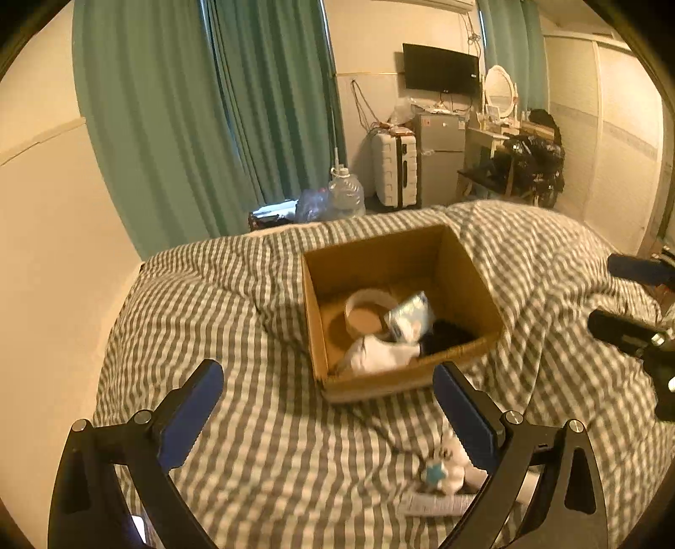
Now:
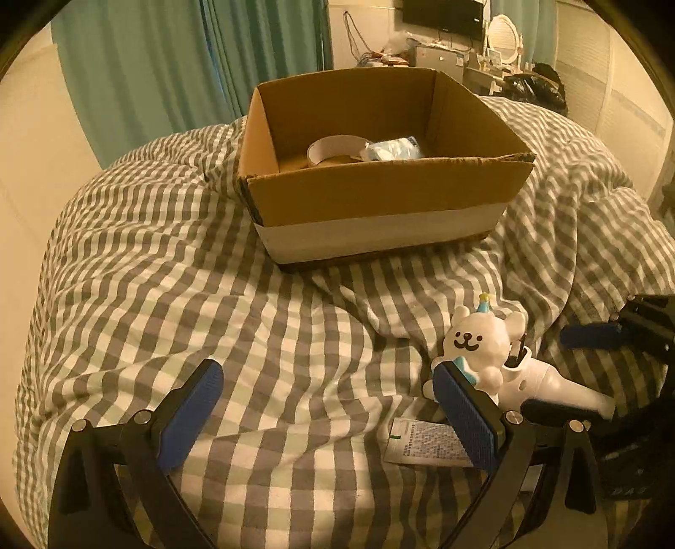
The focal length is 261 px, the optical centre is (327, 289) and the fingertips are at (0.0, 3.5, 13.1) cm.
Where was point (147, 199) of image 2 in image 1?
[221, 343]
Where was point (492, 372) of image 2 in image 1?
[456, 471]
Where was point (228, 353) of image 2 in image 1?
[317, 469]
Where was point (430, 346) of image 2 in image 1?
[424, 455]
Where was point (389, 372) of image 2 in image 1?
[400, 469]
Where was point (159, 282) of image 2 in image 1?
[263, 428]
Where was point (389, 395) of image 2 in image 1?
[400, 482]
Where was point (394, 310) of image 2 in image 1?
[404, 430]
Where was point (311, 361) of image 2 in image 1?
[357, 466]
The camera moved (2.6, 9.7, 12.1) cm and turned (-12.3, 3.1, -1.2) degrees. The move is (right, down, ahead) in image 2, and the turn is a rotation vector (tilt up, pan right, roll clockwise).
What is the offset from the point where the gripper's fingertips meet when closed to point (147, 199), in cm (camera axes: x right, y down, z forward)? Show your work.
In image 1: (221, 343)
Lens distortion: too large to triangulate
Depth ≈ 22.3 cm
Right of the camera ≈ -19.7 cm
Down from the camera ≈ -9.8 cm
Offset = (right, down, depth) − fingertips = (-19.7, -9.8, 22.3) − (0.0, 3.5, 13.1) = (-19.7, -13.3, 9.2) cm
Would the fingertips close on that exact spot? no
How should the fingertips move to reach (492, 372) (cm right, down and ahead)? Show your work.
In image 1: (456, 471)
Lens distortion: too large to triangulate
Depth ≈ 11.7 cm
Right of the camera ≈ 9.1 cm
Down from the camera ≈ 4.6 cm
Offset = (right, down, depth) − fingertips = (9.1, 4.6, 11.7) − (0.0, 3.5, 13.1) = (9.1, 1.1, -1.4) cm
Would the fingertips close on that exact spot? no
